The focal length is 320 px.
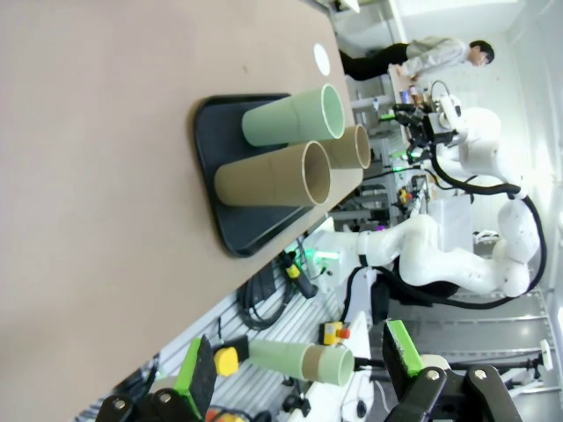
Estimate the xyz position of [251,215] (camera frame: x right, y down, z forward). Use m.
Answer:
(-0.053, 0.000, 0.550)

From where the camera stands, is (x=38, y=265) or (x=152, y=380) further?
(x=152, y=380)

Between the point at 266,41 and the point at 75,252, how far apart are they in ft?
1.819

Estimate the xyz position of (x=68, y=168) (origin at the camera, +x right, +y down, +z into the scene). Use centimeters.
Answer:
(-22.7, -5.1, 28.5)

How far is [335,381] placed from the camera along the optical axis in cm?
61.3

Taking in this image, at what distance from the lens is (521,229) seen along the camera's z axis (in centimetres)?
71.5

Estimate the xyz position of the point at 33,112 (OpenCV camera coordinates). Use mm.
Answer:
(-255, -107, 246)

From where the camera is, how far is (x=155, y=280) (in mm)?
378

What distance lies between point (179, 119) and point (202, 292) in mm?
249

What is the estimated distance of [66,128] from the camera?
28.1 centimetres

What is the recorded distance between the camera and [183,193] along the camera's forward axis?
427 millimetres

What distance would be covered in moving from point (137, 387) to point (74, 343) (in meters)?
0.232

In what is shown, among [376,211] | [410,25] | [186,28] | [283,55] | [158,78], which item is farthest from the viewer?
[410,25]

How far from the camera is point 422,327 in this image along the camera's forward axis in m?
3.717

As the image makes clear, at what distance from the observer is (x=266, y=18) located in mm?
619

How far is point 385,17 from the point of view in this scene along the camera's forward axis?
9.851 ft

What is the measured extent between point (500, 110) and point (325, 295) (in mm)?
4604

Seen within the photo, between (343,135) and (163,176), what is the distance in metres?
0.328

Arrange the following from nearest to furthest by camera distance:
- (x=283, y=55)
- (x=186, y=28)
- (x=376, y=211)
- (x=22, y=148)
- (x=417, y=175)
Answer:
(x=22, y=148) → (x=186, y=28) → (x=283, y=55) → (x=417, y=175) → (x=376, y=211)

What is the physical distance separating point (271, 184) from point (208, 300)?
0.196m

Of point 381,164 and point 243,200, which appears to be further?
point 381,164

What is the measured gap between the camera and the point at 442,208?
2.302 meters

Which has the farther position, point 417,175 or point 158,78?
point 417,175
